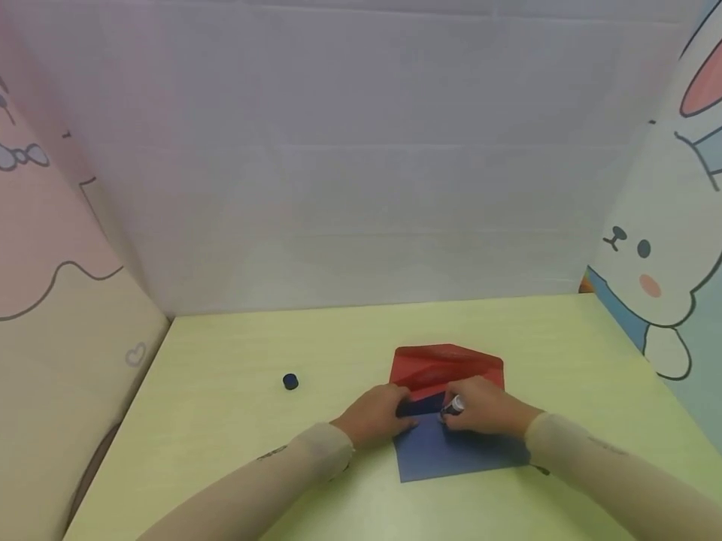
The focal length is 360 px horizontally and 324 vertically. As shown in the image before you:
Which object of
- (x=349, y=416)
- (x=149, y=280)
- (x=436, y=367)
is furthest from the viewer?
(x=149, y=280)

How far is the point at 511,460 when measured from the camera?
0.56m

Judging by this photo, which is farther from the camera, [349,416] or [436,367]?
[436,367]

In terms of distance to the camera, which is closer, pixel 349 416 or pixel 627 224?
pixel 349 416

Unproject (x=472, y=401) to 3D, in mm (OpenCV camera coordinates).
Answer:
(175, 227, 550)

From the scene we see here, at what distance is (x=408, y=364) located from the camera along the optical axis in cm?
68.9

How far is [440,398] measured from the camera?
60.8 cm

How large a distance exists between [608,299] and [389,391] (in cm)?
55.5

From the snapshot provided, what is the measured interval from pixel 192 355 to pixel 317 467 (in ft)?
1.26

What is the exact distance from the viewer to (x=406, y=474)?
0.56 meters

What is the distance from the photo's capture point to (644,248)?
0.62m

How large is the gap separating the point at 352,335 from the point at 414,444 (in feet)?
0.82

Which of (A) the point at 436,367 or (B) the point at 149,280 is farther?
(B) the point at 149,280

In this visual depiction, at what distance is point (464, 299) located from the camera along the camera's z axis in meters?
0.83

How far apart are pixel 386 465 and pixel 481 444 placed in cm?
16.0

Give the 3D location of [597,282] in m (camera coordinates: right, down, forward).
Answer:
(0.544, 0.030, 0.783)

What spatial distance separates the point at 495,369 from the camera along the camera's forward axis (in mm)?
671

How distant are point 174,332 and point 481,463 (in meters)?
0.66

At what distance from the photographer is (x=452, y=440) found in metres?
0.59

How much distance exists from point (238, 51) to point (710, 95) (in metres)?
0.69

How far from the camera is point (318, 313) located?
0.79 meters

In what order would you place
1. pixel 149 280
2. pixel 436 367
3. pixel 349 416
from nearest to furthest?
pixel 349 416, pixel 436 367, pixel 149 280

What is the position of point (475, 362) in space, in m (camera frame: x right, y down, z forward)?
(0.224, 0.198, 0.682)
